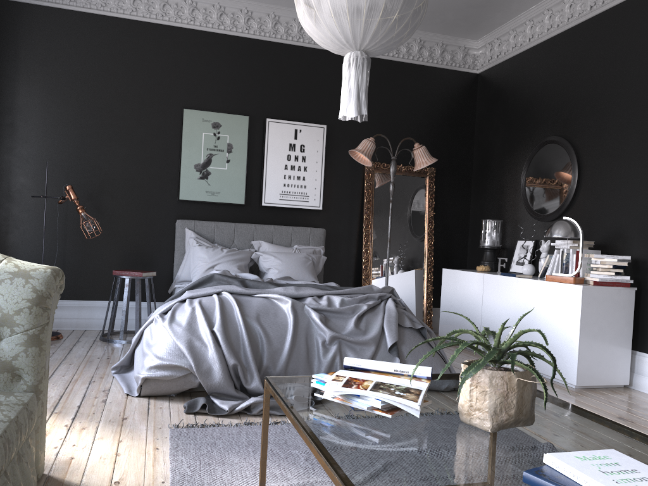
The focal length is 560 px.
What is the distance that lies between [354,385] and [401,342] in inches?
99.6

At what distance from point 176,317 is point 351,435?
268 cm

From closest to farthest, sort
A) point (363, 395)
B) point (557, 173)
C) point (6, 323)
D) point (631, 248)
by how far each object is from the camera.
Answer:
point (363, 395) → point (6, 323) → point (631, 248) → point (557, 173)

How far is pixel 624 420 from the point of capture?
3.91m

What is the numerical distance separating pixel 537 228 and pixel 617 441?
4.87 metres

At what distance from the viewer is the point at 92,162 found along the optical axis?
6.28 m

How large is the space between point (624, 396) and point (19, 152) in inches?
250

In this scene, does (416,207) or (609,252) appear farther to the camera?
(416,207)

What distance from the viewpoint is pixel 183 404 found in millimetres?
3559

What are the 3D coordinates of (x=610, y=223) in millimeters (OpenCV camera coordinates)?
(2688, -292, 5255)

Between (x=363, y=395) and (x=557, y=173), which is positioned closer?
(x=363, y=395)

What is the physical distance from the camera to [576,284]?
190 inches

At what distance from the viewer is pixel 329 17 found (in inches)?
120

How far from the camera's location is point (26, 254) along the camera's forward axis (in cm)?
612

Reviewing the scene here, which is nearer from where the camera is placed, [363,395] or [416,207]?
[363,395]

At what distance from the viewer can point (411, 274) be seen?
7270mm

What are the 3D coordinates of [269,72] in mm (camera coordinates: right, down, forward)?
(-656, -2204, 6802)

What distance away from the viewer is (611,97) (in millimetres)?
5320

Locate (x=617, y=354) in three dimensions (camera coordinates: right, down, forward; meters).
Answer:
(2.51, 0.85, 4.79)

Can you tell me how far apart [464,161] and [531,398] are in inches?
244

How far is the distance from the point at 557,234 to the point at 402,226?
8.36 ft

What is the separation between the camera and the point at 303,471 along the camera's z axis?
2.74m

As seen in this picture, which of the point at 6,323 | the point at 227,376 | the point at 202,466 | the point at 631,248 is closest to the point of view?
the point at 6,323
